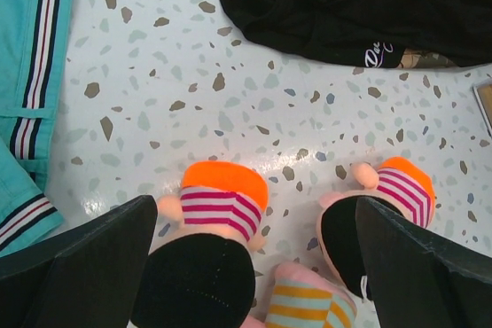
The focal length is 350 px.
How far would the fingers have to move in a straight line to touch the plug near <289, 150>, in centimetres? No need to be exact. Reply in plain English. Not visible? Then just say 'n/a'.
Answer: n/a
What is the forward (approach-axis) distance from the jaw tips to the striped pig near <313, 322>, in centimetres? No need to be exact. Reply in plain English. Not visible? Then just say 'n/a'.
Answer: Approx. 1 cm.
